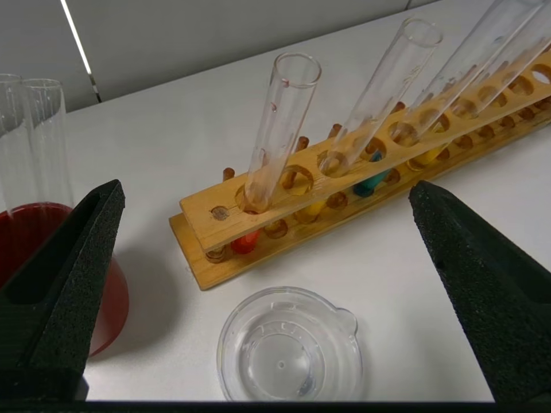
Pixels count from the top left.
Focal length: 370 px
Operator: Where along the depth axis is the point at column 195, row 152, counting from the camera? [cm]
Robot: 34.4 cm.
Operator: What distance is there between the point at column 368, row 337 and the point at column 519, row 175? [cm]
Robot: About 23.3 cm, straight-line.
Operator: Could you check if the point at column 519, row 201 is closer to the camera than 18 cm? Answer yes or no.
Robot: no
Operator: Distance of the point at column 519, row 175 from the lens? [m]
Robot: Around 0.384 m.
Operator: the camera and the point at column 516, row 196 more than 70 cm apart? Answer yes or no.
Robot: no
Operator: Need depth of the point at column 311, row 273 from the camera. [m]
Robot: Looks like 0.304 m.
